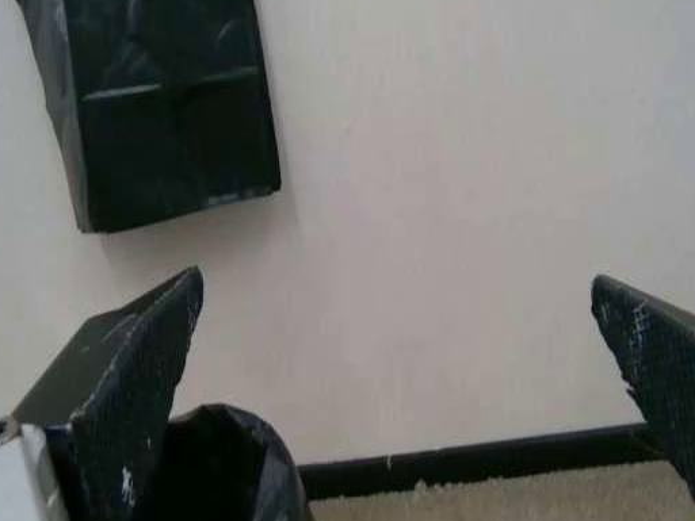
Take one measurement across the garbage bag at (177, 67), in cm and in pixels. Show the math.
Actual span ≈ 27.5 cm
Edge pixels: (45, 91), (261, 53)
Span in pixels = √((261 − 45)² + (91 − 53)²) = 219 px
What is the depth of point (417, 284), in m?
0.62
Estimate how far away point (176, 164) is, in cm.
52.9
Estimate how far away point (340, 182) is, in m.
0.58
